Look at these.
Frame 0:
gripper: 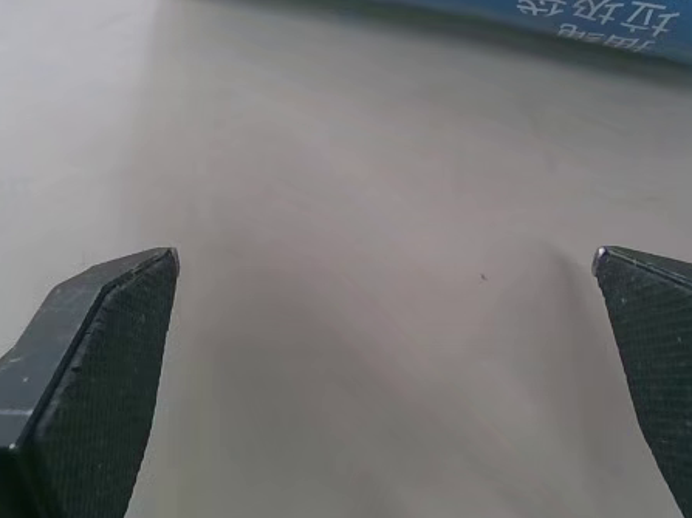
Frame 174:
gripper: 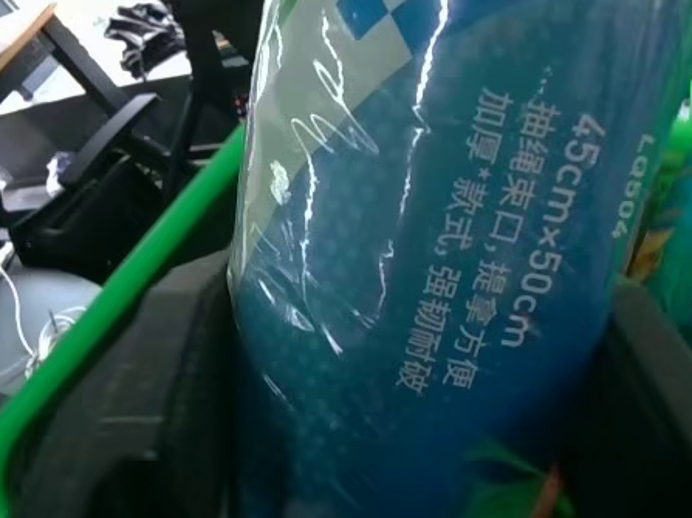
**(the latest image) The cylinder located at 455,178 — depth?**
approx. 5.9 centimetres

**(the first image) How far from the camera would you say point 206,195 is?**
approx. 11.5 centimetres

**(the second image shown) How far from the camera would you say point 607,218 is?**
approx. 6.3 centimetres

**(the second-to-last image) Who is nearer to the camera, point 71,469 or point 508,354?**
point 71,469

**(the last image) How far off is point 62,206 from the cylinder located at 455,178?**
approx. 104.7 centimetres

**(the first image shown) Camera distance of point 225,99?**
approx. 12.4 centimetres

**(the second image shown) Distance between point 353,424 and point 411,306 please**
approx. 1.5 centimetres

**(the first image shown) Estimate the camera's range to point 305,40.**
approx. 12.8 centimetres

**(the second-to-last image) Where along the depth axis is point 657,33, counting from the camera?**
approx. 10.7 centimetres

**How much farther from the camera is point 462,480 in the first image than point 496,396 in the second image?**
3.1 centimetres

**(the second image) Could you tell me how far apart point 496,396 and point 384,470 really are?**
approx. 1.5 centimetres

